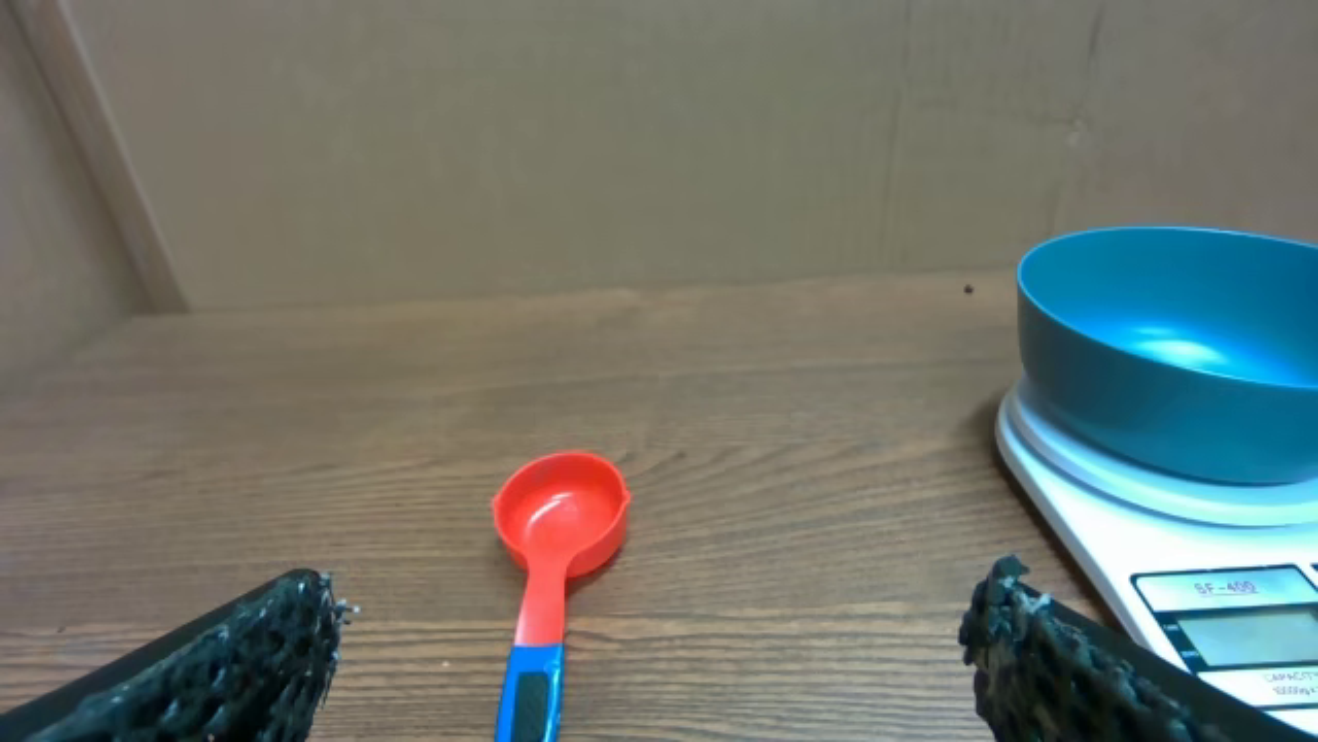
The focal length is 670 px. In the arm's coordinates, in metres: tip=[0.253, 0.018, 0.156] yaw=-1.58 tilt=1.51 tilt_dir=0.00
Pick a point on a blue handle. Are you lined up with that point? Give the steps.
Blue handle: pixel (532, 697)
Going straight down, the gripper lands: below the image
Offset right in the image ≈ -0.057 m
Offset up in the image ≈ 0.090 m
Image right, in the arm's axes = (cos(yaw), sin(yaw)) = (cos(-1.58), sin(-1.58)) = (-0.009, -1.000)
Image up, in the arm's axes = (-sin(yaw), cos(yaw)) = (1.000, -0.009)
Move = offset right · image right + offset up · image up = -0.057 · (-0.009, -1.000) + 0.090 · (1.000, -0.009) = (0.091, 0.056) m
Target = tip + move = (0.253, 0.018) + (0.091, 0.056) = (0.344, 0.074) m
Distance to move = √(0.091² + 0.056²) = 0.107 m
Lined up (within 0.02 m)? 0.107 ≥ 0.02, so no
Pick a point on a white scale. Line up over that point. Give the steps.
White scale: pixel (1216, 598)
Going straight down, the gripper lands: below the image
Offset right in the image ≈ 0.209 m
Offset up in the image ≈ 0.116 m
Image right, in the arm's axes = (cos(yaw), sin(yaw)) = (cos(-1.58), sin(-1.58)) = (-0.009, -1.000)
Image up, in the arm's axes = (-sin(yaw), cos(yaw)) = (1.000, -0.009)
Move = offset right · image right + offset up · image up = 0.209 · (-0.009, -1.000) + 0.116 · (1.000, -0.009) = (0.114, -0.210) m
Target = tip + move = (0.253, 0.018) + (0.114, -0.210) = (0.367, -0.192) m
Distance to move = √(0.114² + (-0.210)²) = 0.239 m
Lined up before moving (within 0.02 m)? 0.239 ≥ 0.02, so no
